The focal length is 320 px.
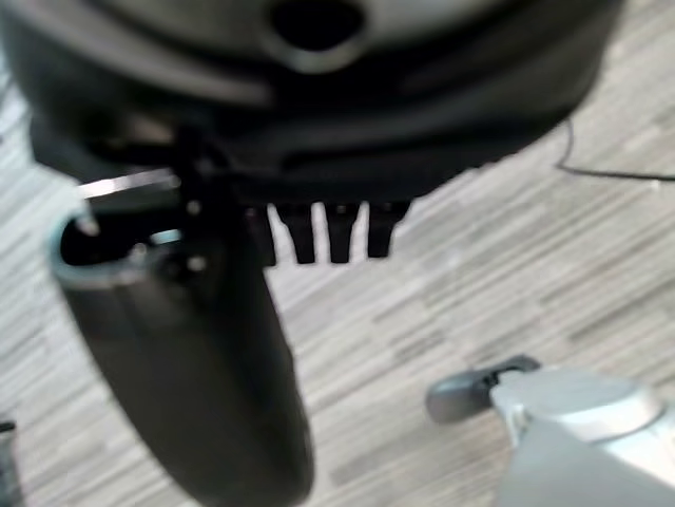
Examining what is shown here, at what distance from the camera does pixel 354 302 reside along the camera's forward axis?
641 mm

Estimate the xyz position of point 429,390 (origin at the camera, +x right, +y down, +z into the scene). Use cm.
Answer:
(17.3, 23.0, 57.9)

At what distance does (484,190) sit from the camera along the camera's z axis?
23.81 inches

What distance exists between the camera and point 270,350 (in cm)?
7.4

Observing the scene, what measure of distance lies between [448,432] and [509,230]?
38.0 centimetres

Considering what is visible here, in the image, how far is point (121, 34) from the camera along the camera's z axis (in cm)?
3.9

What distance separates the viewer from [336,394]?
630 millimetres

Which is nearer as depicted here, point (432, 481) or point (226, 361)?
point (226, 361)

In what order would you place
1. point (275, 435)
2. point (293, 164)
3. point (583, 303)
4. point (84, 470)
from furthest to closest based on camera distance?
point (84, 470), point (583, 303), point (275, 435), point (293, 164)

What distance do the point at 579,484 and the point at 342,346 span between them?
45.8 centimetres

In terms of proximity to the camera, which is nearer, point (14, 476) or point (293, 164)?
point (293, 164)

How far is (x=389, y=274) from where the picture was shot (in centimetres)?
62.6

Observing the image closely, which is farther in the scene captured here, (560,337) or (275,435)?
(560,337)

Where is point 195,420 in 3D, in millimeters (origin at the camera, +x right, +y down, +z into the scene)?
(-30, 34, 69)

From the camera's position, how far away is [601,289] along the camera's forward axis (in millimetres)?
539

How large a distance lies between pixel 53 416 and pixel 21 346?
0.24 m

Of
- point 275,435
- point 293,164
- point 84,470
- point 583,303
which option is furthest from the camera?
point 84,470

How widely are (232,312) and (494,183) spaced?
0.64 m

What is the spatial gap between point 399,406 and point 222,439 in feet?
1.93

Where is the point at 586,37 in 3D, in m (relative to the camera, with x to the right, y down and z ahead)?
(0.033, -0.030, 0.041)

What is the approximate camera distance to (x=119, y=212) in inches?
2.27

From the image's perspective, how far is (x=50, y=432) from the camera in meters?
0.82

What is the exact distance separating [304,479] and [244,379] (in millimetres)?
44
